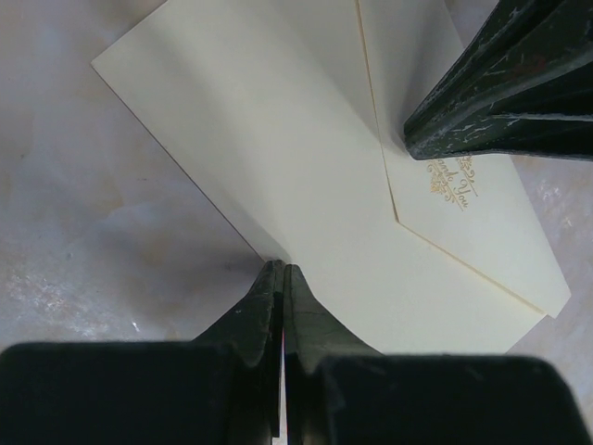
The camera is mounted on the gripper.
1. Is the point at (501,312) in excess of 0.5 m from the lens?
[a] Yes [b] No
[b] No
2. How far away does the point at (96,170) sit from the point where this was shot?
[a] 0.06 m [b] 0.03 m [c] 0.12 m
[c] 0.12 m
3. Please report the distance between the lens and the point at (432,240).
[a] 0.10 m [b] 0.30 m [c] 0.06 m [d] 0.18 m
[d] 0.18 m
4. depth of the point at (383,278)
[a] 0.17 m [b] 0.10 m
[a] 0.17 m
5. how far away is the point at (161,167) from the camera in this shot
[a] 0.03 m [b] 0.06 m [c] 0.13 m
[c] 0.13 m
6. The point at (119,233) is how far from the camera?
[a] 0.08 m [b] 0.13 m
[b] 0.13 m
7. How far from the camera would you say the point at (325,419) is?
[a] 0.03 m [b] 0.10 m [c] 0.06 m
[a] 0.03 m
